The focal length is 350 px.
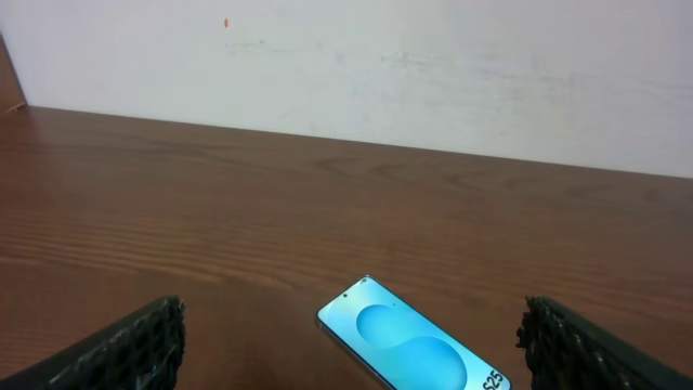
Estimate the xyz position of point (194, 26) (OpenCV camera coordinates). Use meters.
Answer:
(-0.233, -0.254, 0.524)

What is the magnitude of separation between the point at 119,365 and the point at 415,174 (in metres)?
0.495

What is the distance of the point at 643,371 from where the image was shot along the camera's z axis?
6.1 cm

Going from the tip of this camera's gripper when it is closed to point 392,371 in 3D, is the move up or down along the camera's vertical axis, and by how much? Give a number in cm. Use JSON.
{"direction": "down", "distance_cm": 9.2}

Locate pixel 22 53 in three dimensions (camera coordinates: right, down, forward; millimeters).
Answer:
(-511, -222, 545)

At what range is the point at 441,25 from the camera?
0.522 m

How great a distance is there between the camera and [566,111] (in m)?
0.592

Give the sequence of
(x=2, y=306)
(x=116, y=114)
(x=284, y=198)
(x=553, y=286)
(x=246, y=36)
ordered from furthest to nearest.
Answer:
1. (x=116, y=114)
2. (x=246, y=36)
3. (x=284, y=198)
4. (x=553, y=286)
5. (x=2, y=306)

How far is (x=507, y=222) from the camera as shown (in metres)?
0.450

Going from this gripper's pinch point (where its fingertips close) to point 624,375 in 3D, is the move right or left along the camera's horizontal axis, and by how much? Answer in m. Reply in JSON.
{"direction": "right", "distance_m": 0.049}

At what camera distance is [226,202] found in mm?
420

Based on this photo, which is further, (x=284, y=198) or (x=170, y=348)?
(x=284, y=198)

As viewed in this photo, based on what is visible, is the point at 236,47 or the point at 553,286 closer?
the point at 553,286

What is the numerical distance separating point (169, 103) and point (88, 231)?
0.305 meters

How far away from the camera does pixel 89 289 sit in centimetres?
29.1

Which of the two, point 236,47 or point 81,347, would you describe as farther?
point 236,47

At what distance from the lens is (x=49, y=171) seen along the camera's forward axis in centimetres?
43.4

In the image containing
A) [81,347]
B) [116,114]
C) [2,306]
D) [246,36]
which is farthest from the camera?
[116,114]

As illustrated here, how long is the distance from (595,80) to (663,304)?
1.229 ft

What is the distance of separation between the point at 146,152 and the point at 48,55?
244 millimetres

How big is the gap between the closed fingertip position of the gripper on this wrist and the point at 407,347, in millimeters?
197

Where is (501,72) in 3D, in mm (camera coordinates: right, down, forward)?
(244, -197, 559)

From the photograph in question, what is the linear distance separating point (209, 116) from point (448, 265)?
18.15 inches

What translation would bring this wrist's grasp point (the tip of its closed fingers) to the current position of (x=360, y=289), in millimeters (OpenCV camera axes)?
(11, 50, 218)

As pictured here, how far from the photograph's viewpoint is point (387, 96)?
1.896 feet

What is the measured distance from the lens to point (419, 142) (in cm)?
62.0

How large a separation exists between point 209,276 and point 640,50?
0.691 metres
